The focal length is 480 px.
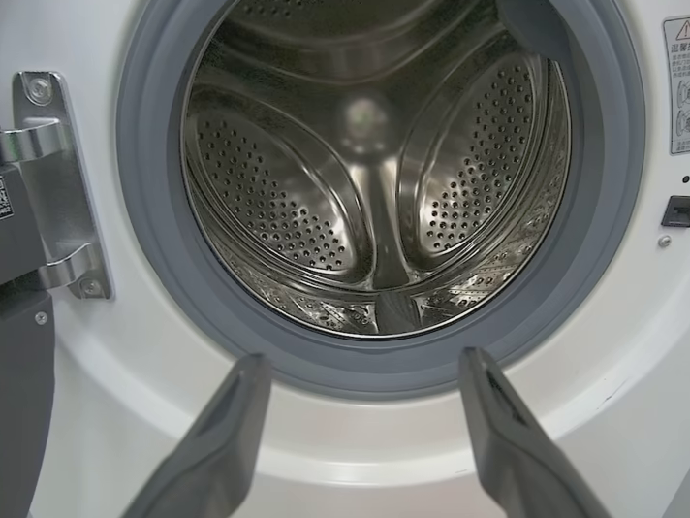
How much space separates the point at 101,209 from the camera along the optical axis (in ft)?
0.961

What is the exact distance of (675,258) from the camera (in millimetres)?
310

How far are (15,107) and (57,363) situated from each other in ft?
0.528

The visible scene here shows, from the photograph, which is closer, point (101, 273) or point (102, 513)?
point (101, 273)

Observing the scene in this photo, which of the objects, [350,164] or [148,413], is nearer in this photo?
[148,413]

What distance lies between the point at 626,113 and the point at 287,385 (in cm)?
28.9

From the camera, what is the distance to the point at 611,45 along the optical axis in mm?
252

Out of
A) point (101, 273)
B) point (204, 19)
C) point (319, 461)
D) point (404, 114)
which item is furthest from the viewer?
point (404, 114)

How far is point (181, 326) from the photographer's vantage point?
0.329 meters

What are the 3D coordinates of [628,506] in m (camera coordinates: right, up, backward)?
(0.259, -0.227, -0.402)

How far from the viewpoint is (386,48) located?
51.3 cm

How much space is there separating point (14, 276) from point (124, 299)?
7.6 cm

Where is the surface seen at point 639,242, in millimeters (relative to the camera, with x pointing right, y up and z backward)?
(199, 11, -306)

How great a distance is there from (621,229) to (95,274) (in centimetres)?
34.0

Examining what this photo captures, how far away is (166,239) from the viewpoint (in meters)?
0.301

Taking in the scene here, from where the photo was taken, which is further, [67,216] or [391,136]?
[391,136]

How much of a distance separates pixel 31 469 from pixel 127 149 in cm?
19.1

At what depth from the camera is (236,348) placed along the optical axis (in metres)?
0.335

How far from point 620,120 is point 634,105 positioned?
0.011 metres

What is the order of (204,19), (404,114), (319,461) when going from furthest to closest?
1. (404,114)
2. (319,461)
3. (204,19)

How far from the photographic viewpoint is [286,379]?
1.148ft

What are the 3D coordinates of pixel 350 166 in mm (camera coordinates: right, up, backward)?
(7, 114, -598)

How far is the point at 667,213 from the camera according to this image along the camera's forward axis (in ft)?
0.971
